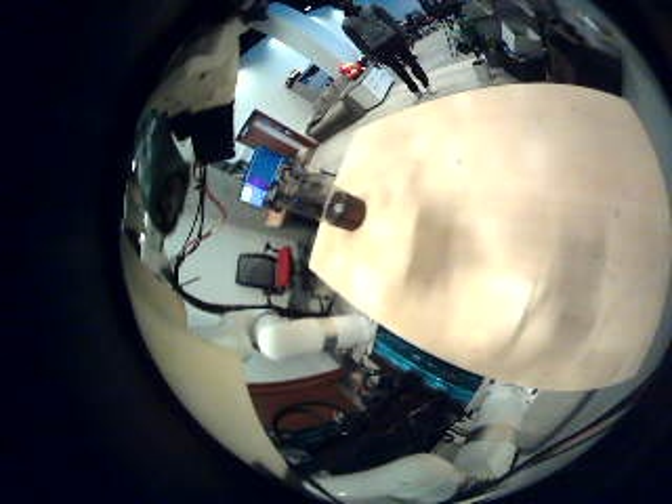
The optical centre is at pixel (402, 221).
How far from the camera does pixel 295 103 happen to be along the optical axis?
282.4 centimetres

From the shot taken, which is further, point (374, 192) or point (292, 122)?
point (292, 122)

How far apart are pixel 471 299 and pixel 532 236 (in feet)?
0.538

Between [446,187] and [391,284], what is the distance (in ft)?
0.903

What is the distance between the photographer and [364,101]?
7.434ft

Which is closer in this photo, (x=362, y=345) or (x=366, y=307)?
(x=366, y=307)

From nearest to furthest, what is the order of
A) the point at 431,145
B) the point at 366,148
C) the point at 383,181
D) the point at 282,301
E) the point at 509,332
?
the point at 509,332 → the point at 431,145 → the point at 383,181 → the point at 366,148 → the point at 282,301

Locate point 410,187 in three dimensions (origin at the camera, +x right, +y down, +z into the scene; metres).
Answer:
(0.020, -0.096, 0.435)

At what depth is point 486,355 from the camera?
21.3 centimetres

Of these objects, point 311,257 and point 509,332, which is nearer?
point 509,332

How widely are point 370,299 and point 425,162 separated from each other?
0.413 metres

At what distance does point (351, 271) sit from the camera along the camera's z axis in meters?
0.477

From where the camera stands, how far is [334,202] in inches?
16.46

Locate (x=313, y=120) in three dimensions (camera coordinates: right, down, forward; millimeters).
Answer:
(-2044, -2315, 2890)

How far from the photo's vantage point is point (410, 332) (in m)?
0.313

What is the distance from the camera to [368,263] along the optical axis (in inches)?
17.52

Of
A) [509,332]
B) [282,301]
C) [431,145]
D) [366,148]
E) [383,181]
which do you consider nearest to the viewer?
[509,332]

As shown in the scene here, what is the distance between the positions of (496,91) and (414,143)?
32.4cm

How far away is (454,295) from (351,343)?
0.333m

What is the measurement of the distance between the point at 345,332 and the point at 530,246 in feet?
1.594

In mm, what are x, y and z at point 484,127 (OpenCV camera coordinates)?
(214, -252, 349)

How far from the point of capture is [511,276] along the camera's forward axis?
24.0 centimetres

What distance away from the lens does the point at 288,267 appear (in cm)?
142.8
